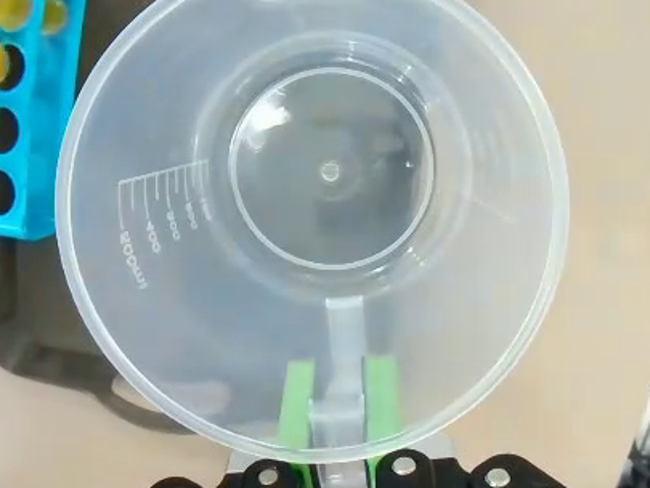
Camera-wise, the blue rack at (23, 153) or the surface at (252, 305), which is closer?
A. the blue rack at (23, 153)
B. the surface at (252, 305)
B
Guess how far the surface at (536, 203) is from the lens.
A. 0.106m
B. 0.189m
A
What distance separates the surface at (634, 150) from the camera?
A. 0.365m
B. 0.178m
A
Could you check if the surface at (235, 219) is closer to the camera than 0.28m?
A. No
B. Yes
B
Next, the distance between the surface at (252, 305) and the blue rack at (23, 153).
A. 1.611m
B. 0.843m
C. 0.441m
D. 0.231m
D
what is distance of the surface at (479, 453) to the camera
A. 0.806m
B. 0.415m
B
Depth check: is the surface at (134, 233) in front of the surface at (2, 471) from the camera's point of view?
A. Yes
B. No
A
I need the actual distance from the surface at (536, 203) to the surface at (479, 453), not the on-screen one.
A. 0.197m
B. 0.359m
B
